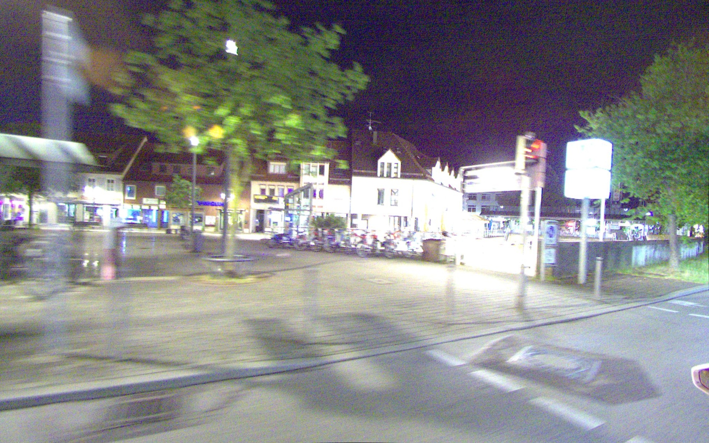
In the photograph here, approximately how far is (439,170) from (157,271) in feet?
151

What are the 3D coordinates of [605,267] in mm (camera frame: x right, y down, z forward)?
(8676, 1447, 12694)

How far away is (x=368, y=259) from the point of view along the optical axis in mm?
13319

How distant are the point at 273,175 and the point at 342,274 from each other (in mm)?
37262

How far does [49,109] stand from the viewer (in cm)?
356

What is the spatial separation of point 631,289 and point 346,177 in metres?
38.2

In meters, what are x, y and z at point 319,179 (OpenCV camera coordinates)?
(-4.66, -5.29, 44.67)

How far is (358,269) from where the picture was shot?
35.3ft

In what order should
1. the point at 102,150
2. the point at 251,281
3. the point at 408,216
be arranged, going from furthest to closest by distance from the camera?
the point at 408,216, the point at 102,150, the point at 251,281

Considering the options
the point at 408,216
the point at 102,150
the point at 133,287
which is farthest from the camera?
the point at 408,216

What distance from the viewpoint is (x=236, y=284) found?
7.63 m

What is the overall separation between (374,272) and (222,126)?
532cm

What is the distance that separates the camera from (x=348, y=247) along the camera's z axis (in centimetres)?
1690

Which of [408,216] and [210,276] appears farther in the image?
[408,216]

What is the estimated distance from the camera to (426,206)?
155 feet

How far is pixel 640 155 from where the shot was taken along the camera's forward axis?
12297 mm

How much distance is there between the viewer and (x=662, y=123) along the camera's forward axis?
11021 millimetres

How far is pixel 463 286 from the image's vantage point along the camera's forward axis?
8.57m

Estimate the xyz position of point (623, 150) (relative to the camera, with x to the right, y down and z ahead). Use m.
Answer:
(9.23, -2.45, 12.62)

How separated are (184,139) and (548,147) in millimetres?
7794

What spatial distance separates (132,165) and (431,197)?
37995 millimetres

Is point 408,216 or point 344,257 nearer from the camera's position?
point 344,257

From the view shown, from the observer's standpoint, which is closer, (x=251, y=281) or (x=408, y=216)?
(x=251, y=281)
